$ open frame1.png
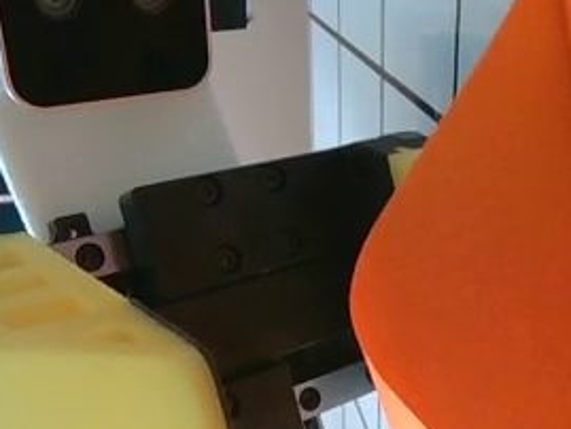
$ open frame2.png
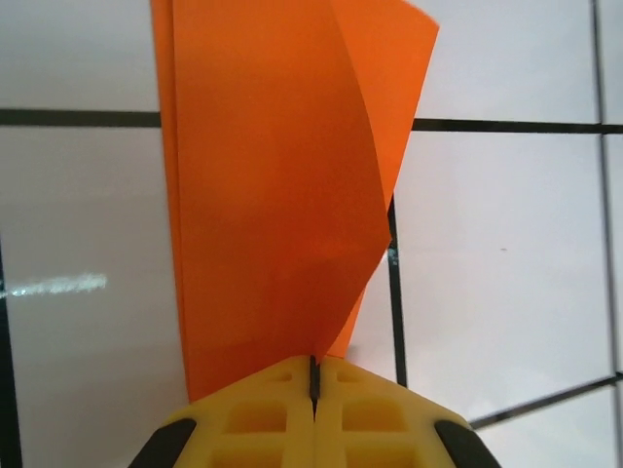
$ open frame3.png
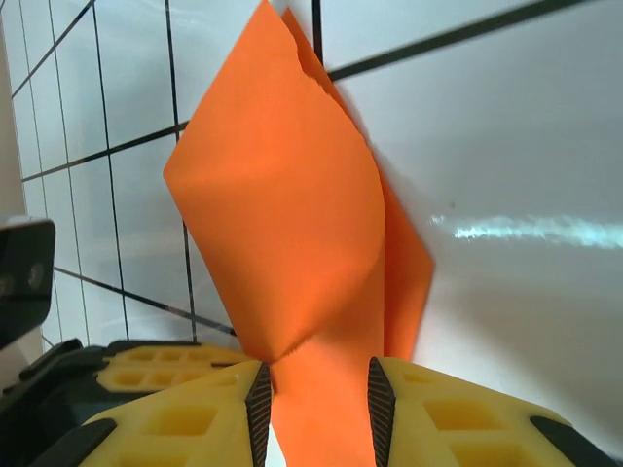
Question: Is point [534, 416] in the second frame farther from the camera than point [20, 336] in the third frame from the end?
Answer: Yep.

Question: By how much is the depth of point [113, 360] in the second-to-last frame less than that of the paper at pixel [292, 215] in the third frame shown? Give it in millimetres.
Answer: 50 mm.

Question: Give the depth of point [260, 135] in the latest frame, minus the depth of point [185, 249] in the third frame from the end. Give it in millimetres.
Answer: -33 mm.

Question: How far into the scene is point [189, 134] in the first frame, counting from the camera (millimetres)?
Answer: Approximately 190 mm.

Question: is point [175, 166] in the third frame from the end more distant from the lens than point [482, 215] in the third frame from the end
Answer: Yep.

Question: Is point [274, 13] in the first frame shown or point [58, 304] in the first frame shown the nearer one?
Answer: Point [58, 304] in the first frame shown.

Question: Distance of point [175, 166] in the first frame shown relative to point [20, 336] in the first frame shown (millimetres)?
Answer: Approximately 84 mm.

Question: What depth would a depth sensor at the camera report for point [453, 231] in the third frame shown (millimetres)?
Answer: Approximately 103 mm.

